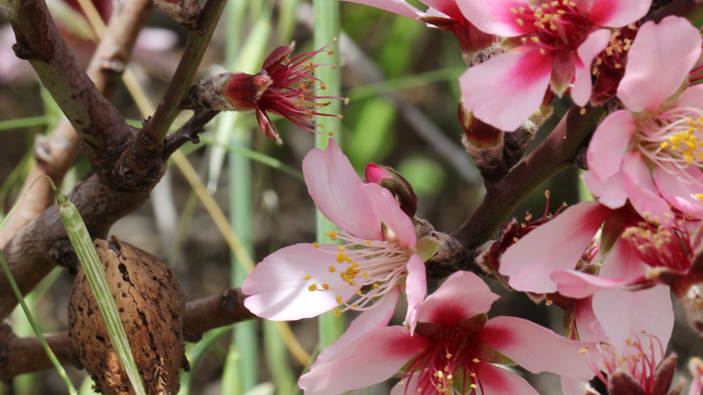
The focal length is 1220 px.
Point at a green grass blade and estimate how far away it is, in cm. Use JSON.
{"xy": [103, 297], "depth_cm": 18.4}
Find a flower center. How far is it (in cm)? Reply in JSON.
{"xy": [444, 373], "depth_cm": 20.0}
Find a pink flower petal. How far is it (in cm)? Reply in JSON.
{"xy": [359, 362], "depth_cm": 19.0}
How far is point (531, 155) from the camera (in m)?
0.197
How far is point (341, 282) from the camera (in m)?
0.205
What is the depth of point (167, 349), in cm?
19.6
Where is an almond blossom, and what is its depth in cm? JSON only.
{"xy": [453, 388], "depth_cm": 20.5}
